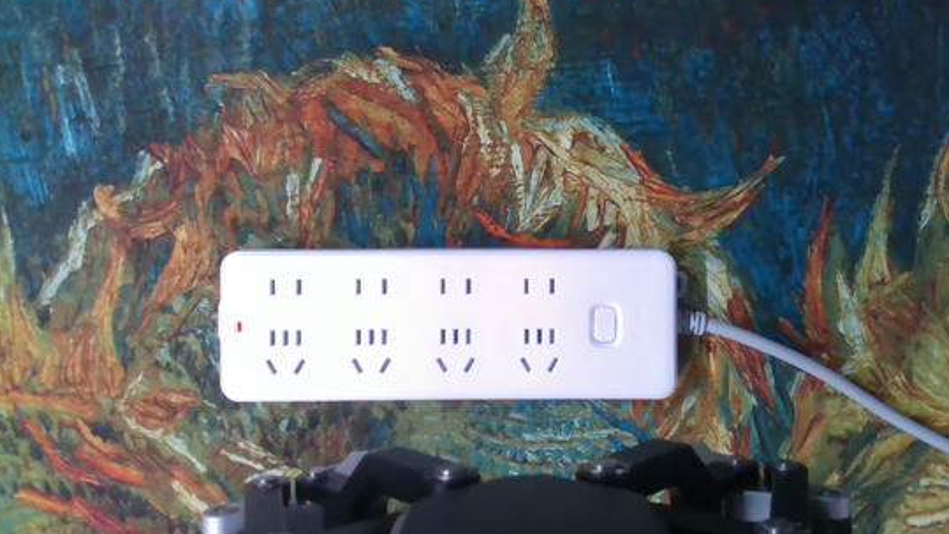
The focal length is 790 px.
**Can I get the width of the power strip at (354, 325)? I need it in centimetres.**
Width-wise, the power strip at (354, 325) comes in at 7.5 cm.

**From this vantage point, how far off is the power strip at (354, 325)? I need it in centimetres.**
The estimated depth of the power strip at (354, 325) from the camera is 39.7 cm.

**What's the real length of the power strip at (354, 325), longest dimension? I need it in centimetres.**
Measured end to end, the power strip at (354, 325) is approximately 22.8 cm.

